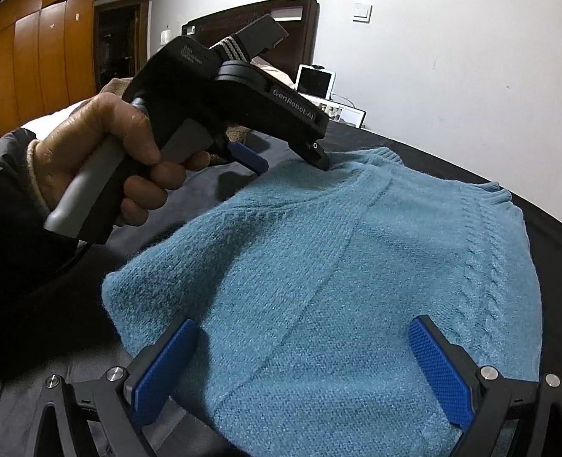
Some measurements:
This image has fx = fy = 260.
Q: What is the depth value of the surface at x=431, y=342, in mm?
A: It's about 79mm away.
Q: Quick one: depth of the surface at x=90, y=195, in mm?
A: The depth is 125mm.
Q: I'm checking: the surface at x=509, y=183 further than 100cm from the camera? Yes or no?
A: no
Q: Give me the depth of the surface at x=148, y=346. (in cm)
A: Depth: 8.0cm.
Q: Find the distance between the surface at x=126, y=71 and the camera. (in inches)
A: I'd estimate 108.3in.
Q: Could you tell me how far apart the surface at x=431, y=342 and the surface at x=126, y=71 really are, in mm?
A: It comes to 4276mm.
